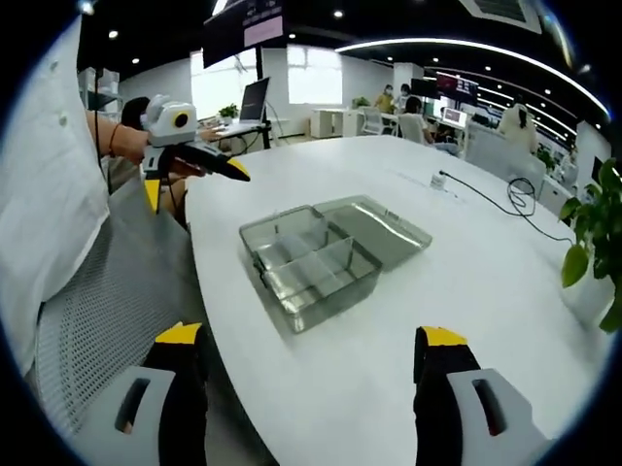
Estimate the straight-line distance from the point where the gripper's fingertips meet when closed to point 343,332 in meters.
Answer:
0.090

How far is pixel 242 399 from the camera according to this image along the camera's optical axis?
0.140 meters

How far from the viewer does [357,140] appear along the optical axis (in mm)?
995

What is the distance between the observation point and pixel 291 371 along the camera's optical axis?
0.549 ft

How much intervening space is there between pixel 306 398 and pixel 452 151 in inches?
99.04

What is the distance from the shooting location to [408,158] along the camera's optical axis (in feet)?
2.383

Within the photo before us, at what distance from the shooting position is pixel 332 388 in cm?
15.2

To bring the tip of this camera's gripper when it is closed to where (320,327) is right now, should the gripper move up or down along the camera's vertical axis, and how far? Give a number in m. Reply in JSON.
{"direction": "down", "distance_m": 0.036}

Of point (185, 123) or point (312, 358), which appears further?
point (185, 123)

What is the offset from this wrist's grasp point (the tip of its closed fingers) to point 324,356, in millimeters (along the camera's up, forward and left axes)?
(-57, 54, -8)

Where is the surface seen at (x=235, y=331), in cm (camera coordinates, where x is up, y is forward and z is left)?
(-10.5, 20.2, 8.5)

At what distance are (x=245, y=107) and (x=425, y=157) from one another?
0.971m

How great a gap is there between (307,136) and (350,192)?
5166 millimetres

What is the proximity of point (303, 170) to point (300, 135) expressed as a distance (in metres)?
5.095

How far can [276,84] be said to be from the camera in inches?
157.63

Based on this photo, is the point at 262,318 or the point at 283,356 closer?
the point at 283,356

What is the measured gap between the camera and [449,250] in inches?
11.49

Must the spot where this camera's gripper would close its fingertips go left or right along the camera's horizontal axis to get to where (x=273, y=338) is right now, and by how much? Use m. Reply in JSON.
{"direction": "left", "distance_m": 0.045}

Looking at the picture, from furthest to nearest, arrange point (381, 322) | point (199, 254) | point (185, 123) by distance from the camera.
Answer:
point (199, 254) → point (185, 123) → point (381, 322)

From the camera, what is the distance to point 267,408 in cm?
13.5

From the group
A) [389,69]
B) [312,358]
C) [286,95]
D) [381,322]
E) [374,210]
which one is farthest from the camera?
[389,69]

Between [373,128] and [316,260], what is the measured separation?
3764 millimetres

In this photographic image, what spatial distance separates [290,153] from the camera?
0.761 metres

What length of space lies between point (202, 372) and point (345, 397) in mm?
125

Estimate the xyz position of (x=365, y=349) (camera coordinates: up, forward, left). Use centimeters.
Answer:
(-11.5, 18.2, -5.5)

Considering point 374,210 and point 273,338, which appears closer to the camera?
point 273,338

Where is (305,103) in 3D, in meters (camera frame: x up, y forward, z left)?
(3.514, 4.555, 0.164)
